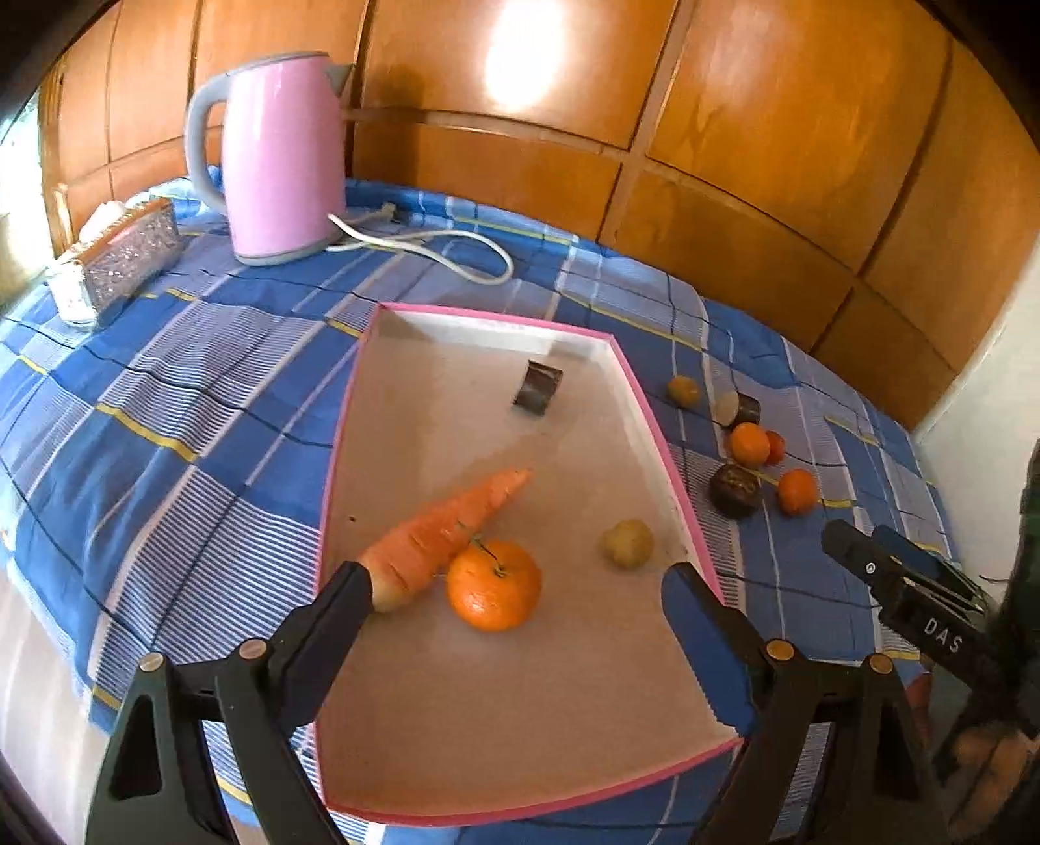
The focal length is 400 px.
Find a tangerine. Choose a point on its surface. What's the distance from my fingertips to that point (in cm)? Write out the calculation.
Where the fingertips would meet: pixel (516, 557), depth ≈ 13.1 cm
Tangerine: pixel (496, 585), depth ≈ 15.3 cm
Ahead = object depth - fingertip depth = 15.3 - 13.1 = 2.2 cm
Right of the fingertips ≈ -0.8 cm
Down from the fingertips ≈ 1.8 cm
Distance = sqrt(ahead^2 + right^2 + down^2) = sqrt(2.2^2 + (-0.8)^2 + 1.8^2) = 3.0 cm
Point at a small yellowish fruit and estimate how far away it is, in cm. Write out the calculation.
Pixel: (628, 543)
Edges: (610, 563), (648, 525)
Size in the image = sqrt((648 - 610)^2 + (563 - 525)^2) = 54 px
True size ≈ 2.8 cm
Distance = focal length * true size / size in the image = 400 * 2.8 / 54 = 20.7 cm
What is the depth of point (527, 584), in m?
0.159
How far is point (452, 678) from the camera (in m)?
0.152
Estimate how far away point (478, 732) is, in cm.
13.9
